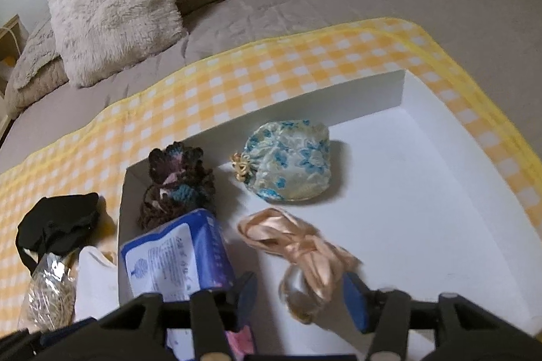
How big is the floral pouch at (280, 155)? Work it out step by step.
Actual size ≈ 7.0 cm
Endpoints: (279, 121), (282, 201)
Size in pixels = √((282 − 279)² + (201 − 121)²) = 80 px
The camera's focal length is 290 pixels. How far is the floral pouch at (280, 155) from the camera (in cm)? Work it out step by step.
Depth = focal length × actual size ÷ size in pixels = 290 × 7.0 ÷ 80 = 25.4 cm
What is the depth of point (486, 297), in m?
0.193
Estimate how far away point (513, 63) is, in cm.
31.7
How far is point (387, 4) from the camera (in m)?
0.437
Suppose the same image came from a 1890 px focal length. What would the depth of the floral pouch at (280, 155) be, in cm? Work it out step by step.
Depth = focal length × actual size ÷ size in pixels = 1890 × 7.0 ÷ 80 = 165.4 cm
